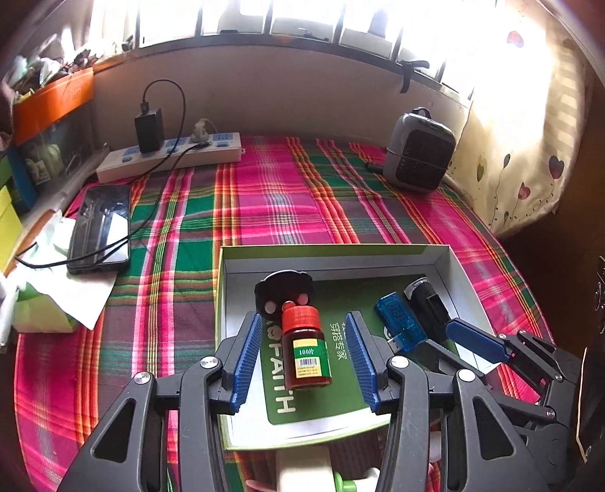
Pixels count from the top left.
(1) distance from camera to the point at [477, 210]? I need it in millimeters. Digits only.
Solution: 480
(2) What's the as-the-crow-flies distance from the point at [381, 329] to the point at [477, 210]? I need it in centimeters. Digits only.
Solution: 52.5
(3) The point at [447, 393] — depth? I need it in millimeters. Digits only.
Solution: 60
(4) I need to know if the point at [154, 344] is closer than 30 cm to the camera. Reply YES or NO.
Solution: YES
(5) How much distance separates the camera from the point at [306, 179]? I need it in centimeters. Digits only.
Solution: 33.2
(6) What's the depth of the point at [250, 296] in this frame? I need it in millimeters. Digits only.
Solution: 192
